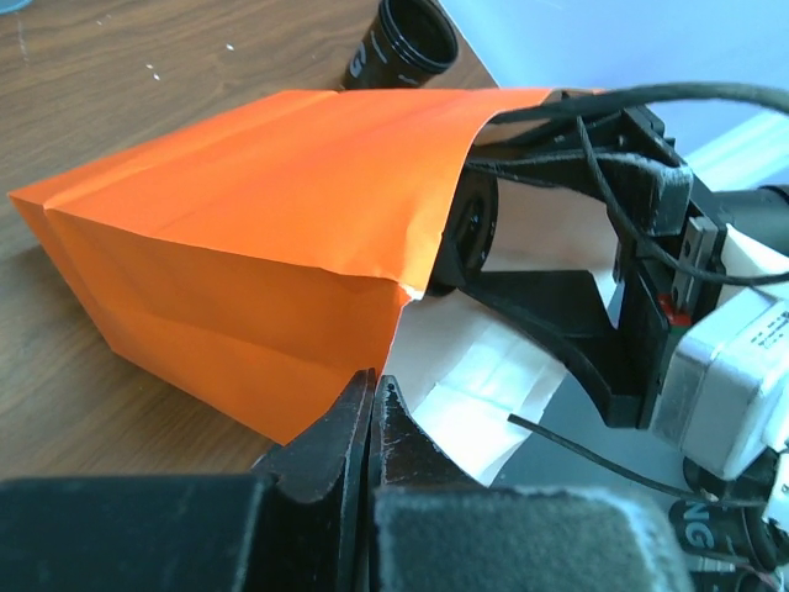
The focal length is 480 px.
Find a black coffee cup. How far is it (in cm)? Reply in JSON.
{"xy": [407, 61], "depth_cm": 44.4}
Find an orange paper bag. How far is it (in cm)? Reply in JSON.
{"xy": [248, 252], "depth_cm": 14.2}
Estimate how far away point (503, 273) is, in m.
0.28
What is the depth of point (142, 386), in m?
0.32
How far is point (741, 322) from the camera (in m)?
0.13
